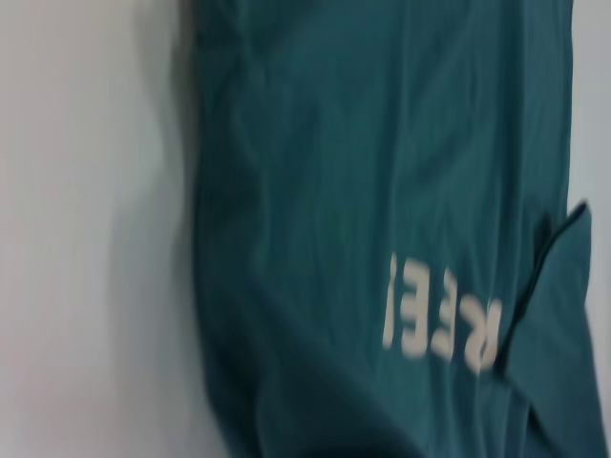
### Is the gap between the camera and the spot at pixel column 450, row 323 smaller than 700 mm?
A) No
B) Yes
B

### What is the depth value of the spot at pixel column 216, row 177?
A) 431 mm
B) 220 mm
B

### What's the range from the camera to the spot at pixel column 374, row 229?
A) 317 mm
B) 596 mm
A

### How much more depth does the shirt at column 382, row 143 have than the spot at pixel column 173, row 152?
A) 436 mm
B) 112 mm
C) 221 mm
D) 860 mm
B

### Less than 100 mm between the lens and the spot at pixel column 74, row 277?
A) Yes
B) No
B

